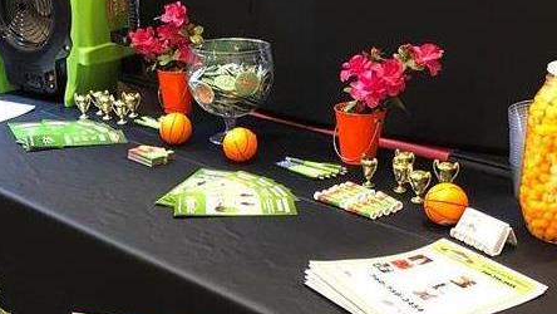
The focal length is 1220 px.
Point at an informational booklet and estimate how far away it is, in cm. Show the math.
Location: (420, 289)
Opposite edges: (310, 286), (546, 289)
Span in pixels = sqrt((546 - 310)^2 + (289 - 286)^2) = 236 px
Real span: about 32.8 cm
Distance from the camera = focal length * real span / span in pixels = 1220 * 32.8 / 236 = 169.6 cm
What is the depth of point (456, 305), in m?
1.659
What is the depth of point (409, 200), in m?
1.980
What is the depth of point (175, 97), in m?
2.413
